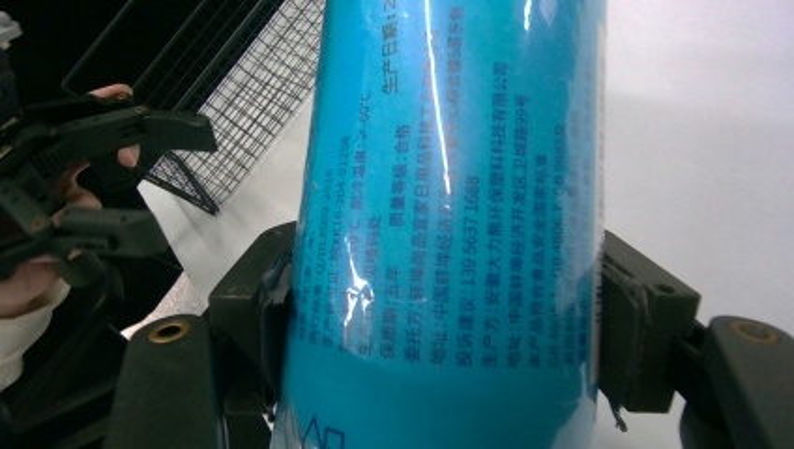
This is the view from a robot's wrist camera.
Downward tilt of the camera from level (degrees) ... 50
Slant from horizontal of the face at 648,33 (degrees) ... 0
